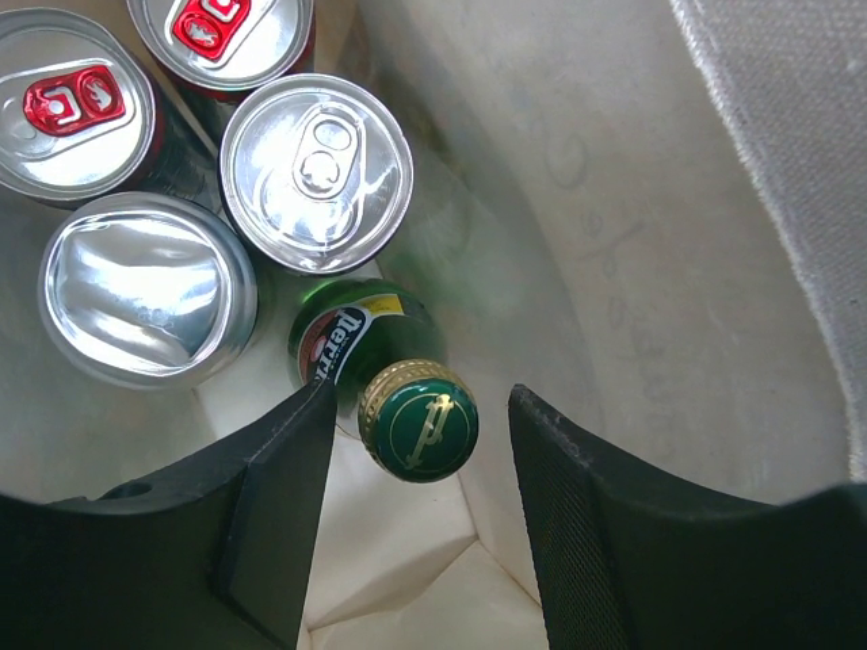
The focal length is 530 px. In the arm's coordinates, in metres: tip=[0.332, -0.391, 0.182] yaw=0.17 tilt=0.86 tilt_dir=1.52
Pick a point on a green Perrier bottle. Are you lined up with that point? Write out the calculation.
Green Perrier bottle: pixel (366, 335)
Going straight down, the gripper lands at: (418, 394)
Offset right in the picture ≈ -0.010 m
Offset up in the picture ≈ 0.015 m
Picture right, in the arm's axes = (cos(yaw), sin(yaw)) = (cos(0.17), sin(0.17)) = (0.986, 0.169)
Picture up, in the arm's axes = (-sin(yaw), cos(yaw)) = (-0.169, 0.986)
Move = offset right · picture right + offset up · picture up = -0.010 · (0.986, 0.169) + 0.015 · (-0.169, 0.986) = (-0.012, 0.013) m
New position = tip + move = (0.332, -0.391) + (-0.012, 0.013) = (0.320, -0.378) m
Distance to move = √((-0.012)² + 0.013²) = 0.018 m
Lined up (within 0.02 m)? 0.018 < 0.02, so yes
